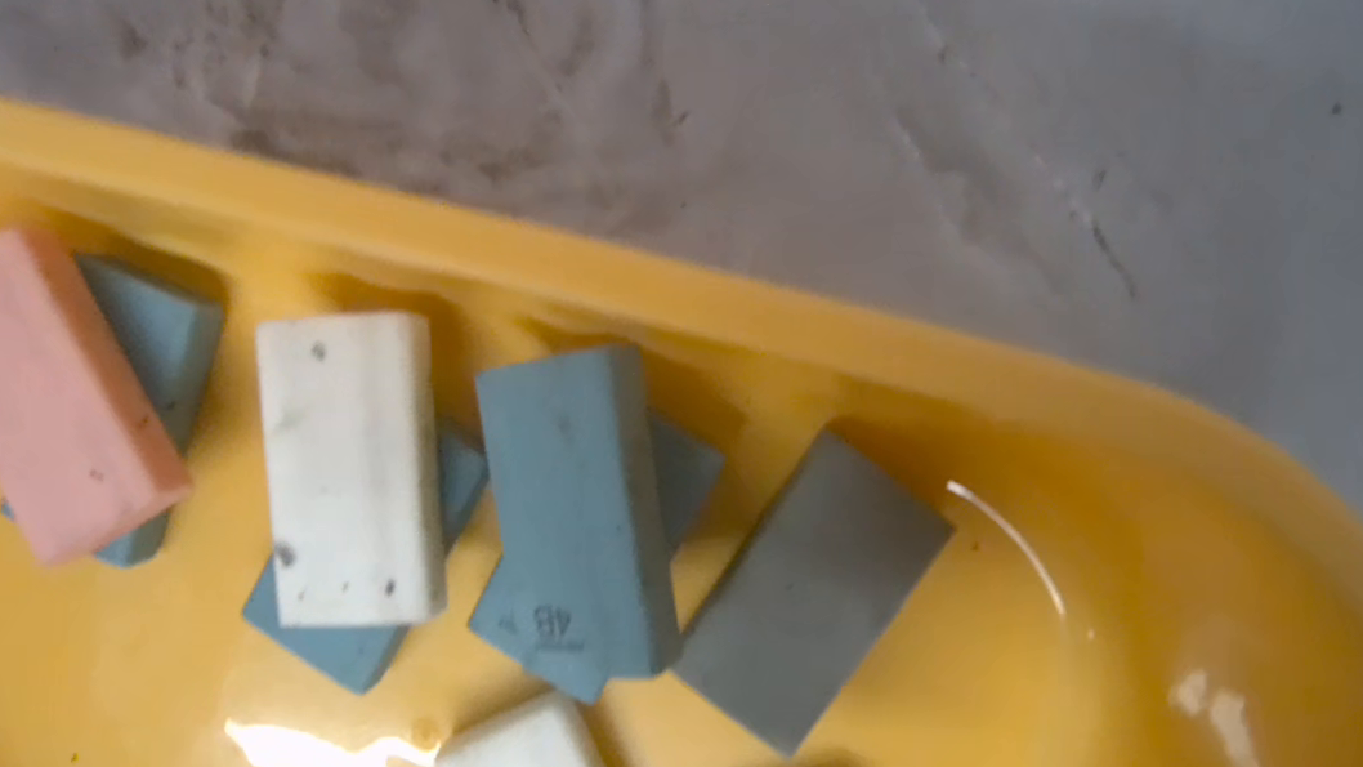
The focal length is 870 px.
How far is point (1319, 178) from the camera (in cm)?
13.3
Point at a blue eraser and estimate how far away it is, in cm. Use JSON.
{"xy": [347, 654], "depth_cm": 14.3}
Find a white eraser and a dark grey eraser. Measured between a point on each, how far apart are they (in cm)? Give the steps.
White eraser: at (347, 364), depth ≈ 12.9 cm
Dark grey eraser: at (845, 542), depth ≈ 13.3 cm
Difference across the image ≈ 7.9 cm
Depth difference = 13.3 − 12.9 = 0.4 cm
Total distance = √(difference across the image² + depth difference²) = √(7.9² + 0.4²) = 7.9 cm
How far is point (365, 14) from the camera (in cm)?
14.4
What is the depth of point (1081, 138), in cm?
13.6
